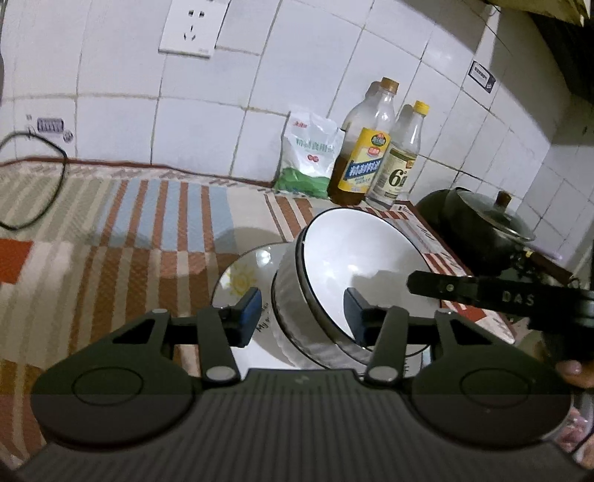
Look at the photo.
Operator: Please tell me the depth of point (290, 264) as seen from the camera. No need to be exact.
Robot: The depth is 6 in.
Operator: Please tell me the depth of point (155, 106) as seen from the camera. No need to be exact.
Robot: The depth is 15 in.
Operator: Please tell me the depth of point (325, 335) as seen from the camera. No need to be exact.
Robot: The depth is 5 in.
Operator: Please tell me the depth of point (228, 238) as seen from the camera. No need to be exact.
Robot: The depth is 14 in.
